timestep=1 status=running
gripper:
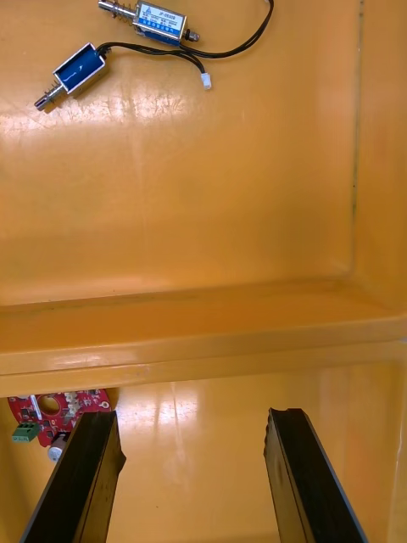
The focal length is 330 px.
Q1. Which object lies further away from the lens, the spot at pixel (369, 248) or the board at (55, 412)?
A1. The board at (55, 412).

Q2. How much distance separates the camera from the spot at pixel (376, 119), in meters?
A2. About 0.207 metres.

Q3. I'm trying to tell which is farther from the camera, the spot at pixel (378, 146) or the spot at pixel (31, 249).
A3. The spot at pixel (31, 249).

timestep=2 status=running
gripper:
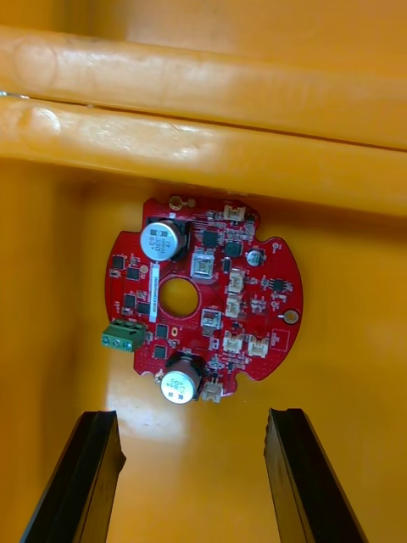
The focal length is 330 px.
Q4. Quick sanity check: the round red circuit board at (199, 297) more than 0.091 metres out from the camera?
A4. Yes.

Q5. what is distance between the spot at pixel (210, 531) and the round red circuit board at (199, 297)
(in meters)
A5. About 0.144 metres.

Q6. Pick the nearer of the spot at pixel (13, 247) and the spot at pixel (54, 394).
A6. The spot at pixel (13, 247).

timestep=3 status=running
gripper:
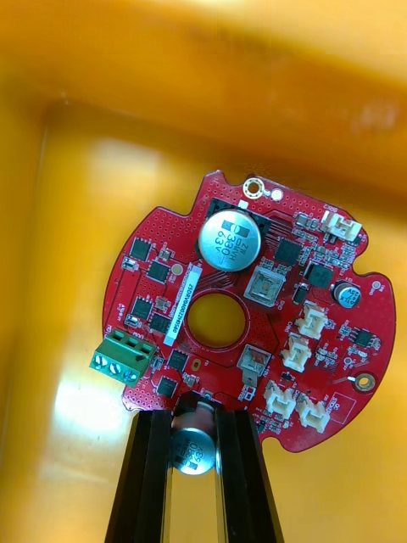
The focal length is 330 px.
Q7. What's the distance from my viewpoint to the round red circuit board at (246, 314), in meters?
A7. About 0.109 metres.

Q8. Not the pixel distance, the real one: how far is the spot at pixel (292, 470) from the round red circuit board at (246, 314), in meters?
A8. About 0.073 metres.

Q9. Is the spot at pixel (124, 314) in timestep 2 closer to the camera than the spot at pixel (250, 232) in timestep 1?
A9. Yes.

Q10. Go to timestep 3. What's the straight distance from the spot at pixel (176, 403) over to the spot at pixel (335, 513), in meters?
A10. About 0.089 metres.

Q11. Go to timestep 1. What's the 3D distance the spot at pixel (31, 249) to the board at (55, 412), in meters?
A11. About 0.139 metres.

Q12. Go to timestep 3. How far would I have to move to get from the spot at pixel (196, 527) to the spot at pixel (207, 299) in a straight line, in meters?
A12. About 0.102 metres.

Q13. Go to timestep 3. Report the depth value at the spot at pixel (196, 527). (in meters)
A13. About 0.137 metres.

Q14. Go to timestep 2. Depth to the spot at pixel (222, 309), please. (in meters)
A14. About 0.149 metres.

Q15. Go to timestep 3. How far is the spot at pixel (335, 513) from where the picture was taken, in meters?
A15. About 0.137 metres.

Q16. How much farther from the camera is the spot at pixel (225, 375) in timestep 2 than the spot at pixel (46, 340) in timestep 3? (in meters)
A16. 0.038 metres.

